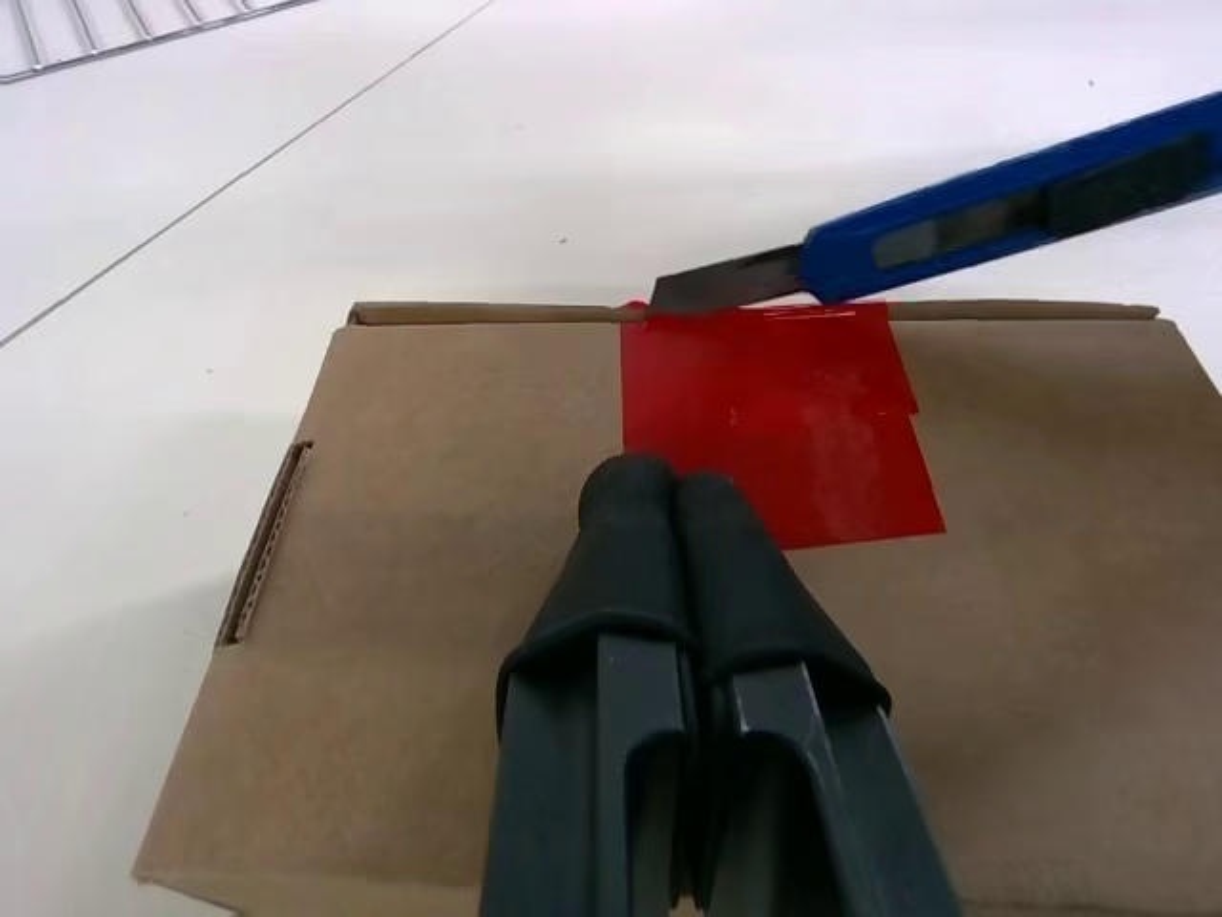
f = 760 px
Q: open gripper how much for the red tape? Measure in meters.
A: 0.047 metres
